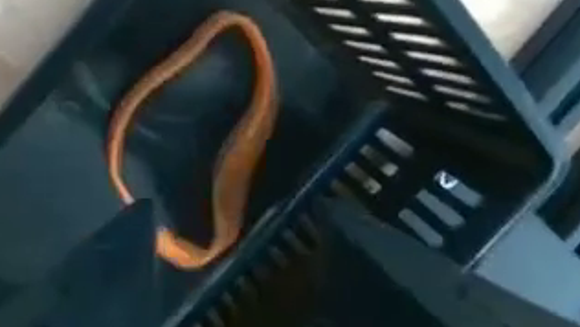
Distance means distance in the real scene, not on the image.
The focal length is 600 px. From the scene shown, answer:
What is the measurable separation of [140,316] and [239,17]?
0.096m

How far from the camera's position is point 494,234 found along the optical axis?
0.161 meters

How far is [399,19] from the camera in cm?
13.8

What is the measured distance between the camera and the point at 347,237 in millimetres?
92

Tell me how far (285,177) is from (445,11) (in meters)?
0.080

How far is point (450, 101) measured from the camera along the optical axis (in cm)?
16.3

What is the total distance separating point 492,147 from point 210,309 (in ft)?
0.317

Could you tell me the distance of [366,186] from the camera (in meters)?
0.188

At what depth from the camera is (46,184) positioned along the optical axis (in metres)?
0.160

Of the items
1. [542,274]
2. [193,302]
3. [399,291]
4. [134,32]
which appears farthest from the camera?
[542,274]

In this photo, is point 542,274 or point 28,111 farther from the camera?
point 542,274

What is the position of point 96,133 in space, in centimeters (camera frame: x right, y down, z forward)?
(-5.4, -0.8, 15.9)

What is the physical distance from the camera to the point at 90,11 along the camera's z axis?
0.306 ft

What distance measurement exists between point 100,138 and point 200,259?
5.0 centimetres

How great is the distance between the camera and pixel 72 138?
6.17 inches

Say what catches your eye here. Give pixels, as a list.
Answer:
- thin orange-red rubber band [197,146]

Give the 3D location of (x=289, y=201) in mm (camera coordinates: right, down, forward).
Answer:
(-1, 12, 192)

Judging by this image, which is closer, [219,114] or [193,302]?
[219,114]
